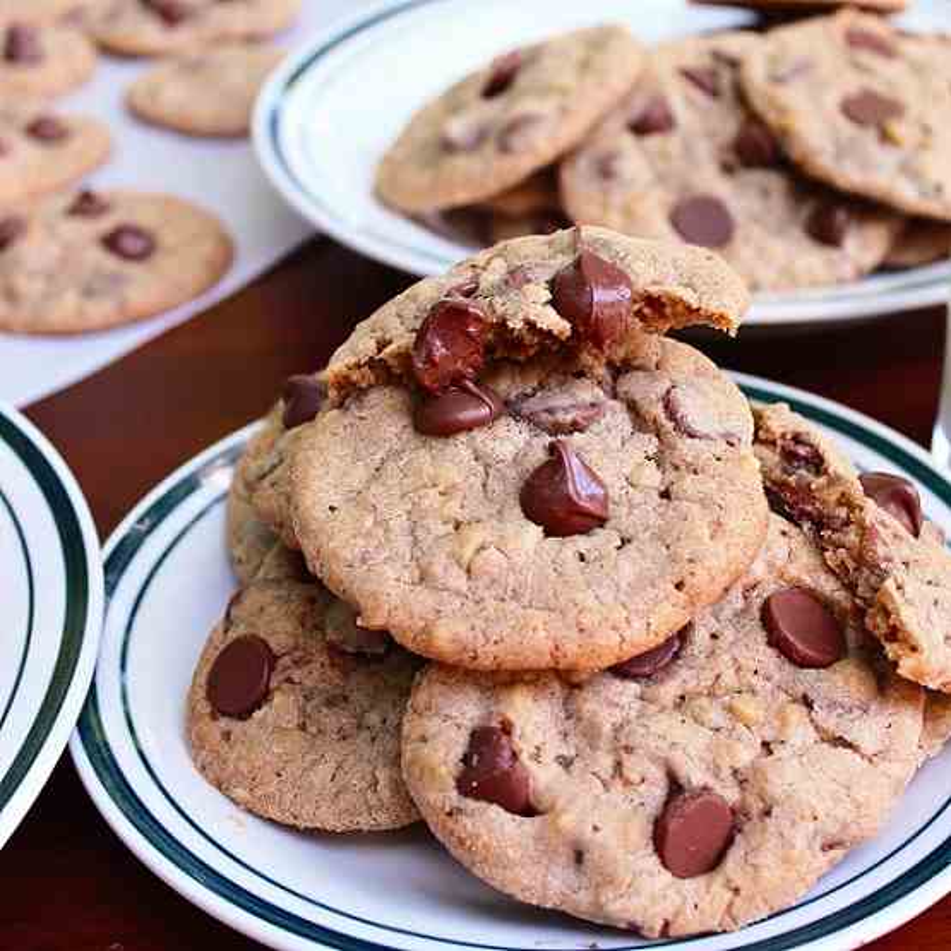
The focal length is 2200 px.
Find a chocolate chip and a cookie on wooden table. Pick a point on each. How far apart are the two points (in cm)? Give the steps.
Chocolate chip: at (593, 299), depth: about 31.5 cm
Cookie on wooden table: at (675, 758), depth: about 30.6 cm
Gap across the image: about 6.5 cm
Depth gap = 31.5 - 30.6 = 0.9 cm
Total distance = sqrt(gap across the image^2 + depth gap^2) = sqrt(6.5^2 + 0.9^2) = 6.6 cm
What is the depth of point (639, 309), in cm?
32.2
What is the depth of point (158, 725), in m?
0.332
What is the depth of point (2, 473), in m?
0.364
